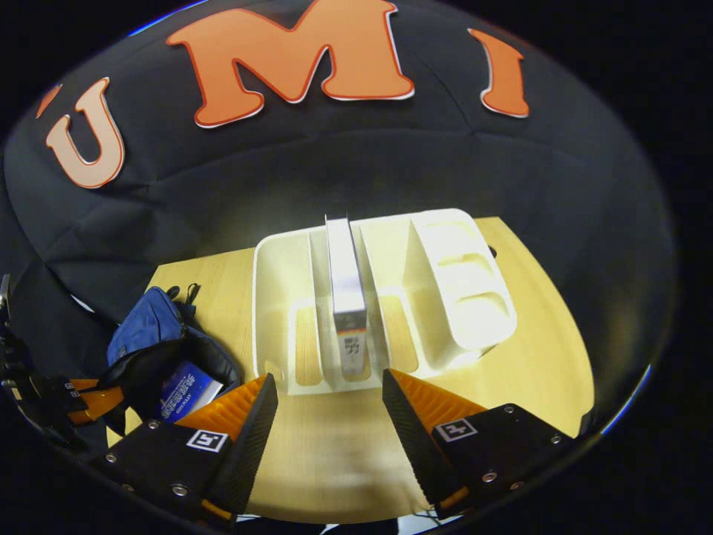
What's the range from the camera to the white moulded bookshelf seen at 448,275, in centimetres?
Estimated at 30.2 centimetres.
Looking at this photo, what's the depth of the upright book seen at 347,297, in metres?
About 0.194 metres from the camera.
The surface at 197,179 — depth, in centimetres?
It's 34.7 centimetres away.
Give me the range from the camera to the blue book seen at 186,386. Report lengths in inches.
The camera is 10.0 inches from the blue book seen at 186,386.
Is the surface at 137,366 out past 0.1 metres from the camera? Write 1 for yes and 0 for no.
1
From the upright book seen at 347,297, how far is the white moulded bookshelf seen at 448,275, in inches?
Straight line: 6.8 inches.
